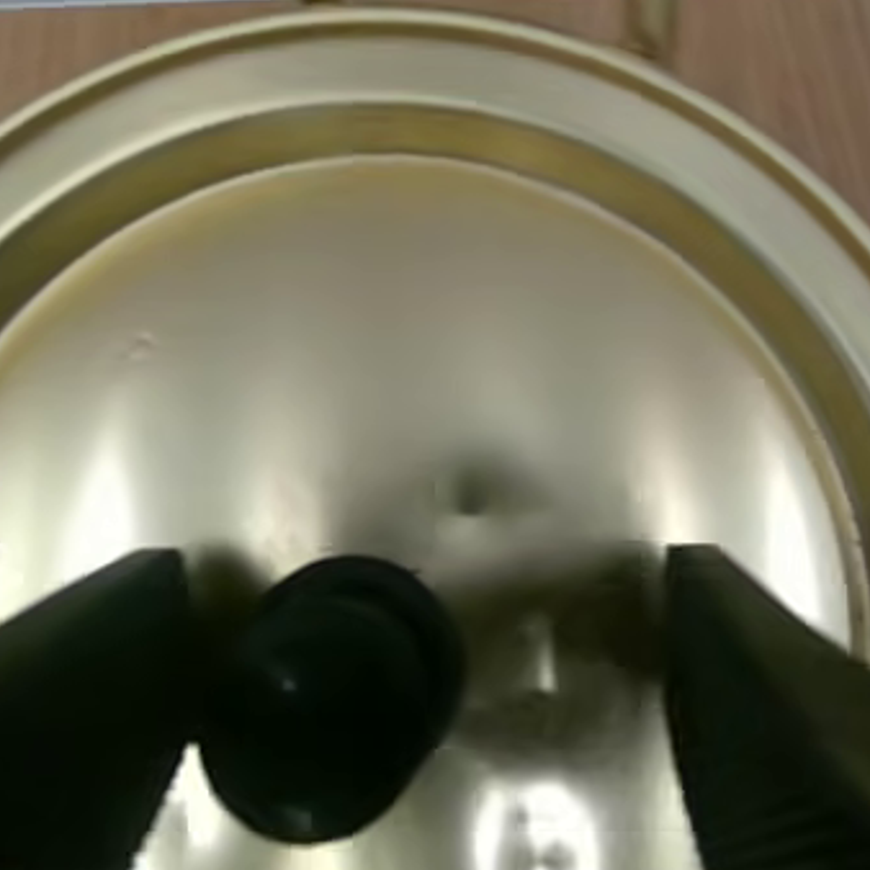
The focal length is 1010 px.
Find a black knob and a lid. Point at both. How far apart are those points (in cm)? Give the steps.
Black knob: at (330, 698), depth: about 11.4 cm
Lid: at (441, 292), depth: about 14.2 cm
Gap in the image plane: about 4.9 cm
Depth gap = 14.2 - 11.4 = 2.8 cm
Total distance = sqrt(gap in the image plane^2 + depth gap^2) = sqrt(4.9^2 + 2.8^2) = 5.6 cm
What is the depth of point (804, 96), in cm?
21.5
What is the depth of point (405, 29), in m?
0.14
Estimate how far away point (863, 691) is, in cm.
8.5
